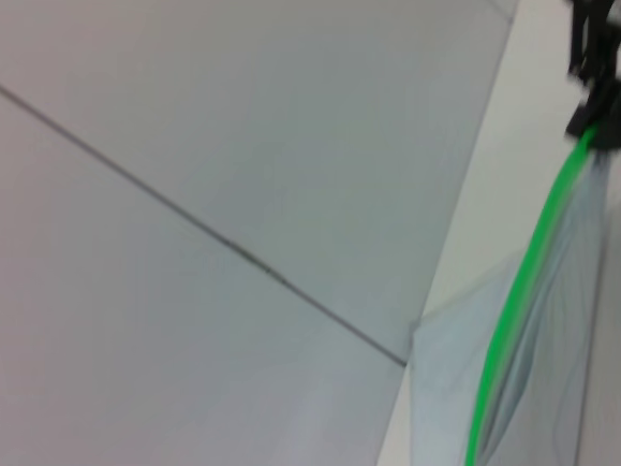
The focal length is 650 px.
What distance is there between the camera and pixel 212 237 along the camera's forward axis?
1.414ft

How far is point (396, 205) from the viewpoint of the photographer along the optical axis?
0.533m

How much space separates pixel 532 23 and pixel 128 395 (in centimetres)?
52.9

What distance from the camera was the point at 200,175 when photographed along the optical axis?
0.441 m

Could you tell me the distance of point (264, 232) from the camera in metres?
0.455

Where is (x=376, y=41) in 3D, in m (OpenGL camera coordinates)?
(0.059, 0.170, -0.586)

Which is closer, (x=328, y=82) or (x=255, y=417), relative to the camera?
(x=255, y=417)

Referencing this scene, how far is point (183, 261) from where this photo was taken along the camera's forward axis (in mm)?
414

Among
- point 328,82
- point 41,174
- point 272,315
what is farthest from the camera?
point 328,82

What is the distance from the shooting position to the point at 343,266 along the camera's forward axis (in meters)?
0.484

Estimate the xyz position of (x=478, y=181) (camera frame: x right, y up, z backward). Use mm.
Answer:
(142, 43, -558)

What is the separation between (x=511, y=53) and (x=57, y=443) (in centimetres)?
54.3

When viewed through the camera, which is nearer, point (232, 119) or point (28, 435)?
point (28, 435)

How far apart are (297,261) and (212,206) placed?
7.3 centimetres

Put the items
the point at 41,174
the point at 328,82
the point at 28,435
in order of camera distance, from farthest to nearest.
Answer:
the point at 328,82, the point at 41,174, the point at 28,435

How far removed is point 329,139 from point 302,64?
6.5 cm

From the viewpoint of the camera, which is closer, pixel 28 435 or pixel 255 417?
pixel 28 435

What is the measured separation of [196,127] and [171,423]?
0.650ft

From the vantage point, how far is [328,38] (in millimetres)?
553

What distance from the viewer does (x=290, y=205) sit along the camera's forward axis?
1.559 feet

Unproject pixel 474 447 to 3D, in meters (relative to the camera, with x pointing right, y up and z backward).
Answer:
(0.093, -0.122, -0.375)

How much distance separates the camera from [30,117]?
0.382 m

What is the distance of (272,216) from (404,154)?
0.153 meters
